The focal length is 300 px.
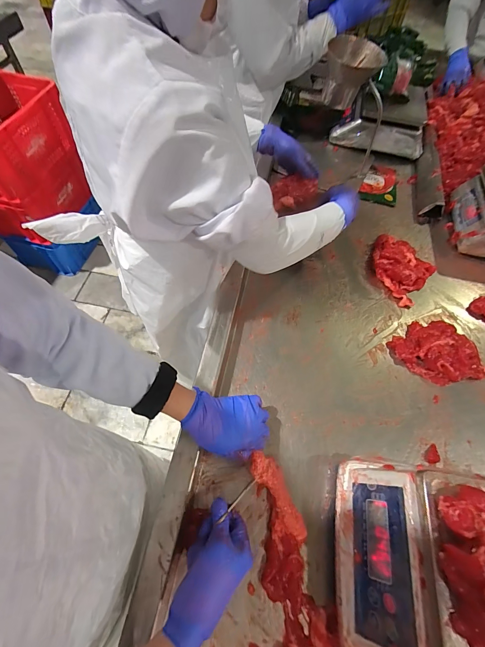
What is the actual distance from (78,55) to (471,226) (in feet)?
2.78

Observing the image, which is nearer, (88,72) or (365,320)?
(88,72)

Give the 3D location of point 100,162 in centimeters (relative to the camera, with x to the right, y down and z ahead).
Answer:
(-19.1, -21.7, 40.3)

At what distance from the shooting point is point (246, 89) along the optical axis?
839 mm

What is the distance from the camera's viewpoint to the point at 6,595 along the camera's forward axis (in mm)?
154

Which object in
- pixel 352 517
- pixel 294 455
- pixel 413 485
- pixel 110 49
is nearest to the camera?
pixel 110 49

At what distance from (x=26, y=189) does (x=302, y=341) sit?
1356mm

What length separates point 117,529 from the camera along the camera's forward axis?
12.77 inches

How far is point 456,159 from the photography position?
866 millimetres

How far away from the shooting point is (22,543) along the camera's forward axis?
16.9cm

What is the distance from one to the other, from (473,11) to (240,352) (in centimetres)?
163.8

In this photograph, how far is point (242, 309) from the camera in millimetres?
634

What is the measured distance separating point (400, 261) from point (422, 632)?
0.62 metres

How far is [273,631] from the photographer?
1.312 feet

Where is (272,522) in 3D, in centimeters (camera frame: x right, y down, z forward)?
(4.5, 29.8, 44.8)

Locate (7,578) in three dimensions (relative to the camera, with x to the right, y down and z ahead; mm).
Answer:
(-122, 132, 155)

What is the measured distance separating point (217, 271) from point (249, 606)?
0.53 metres

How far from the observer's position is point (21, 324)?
283mm

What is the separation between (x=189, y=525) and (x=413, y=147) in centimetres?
109.9

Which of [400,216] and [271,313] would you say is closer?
[271,313]

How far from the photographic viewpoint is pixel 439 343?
1.920ft

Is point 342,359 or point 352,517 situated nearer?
point 352,517

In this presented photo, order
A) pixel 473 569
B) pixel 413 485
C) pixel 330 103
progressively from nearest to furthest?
pixel 473 569, pixel 413 485, pixel 330 103
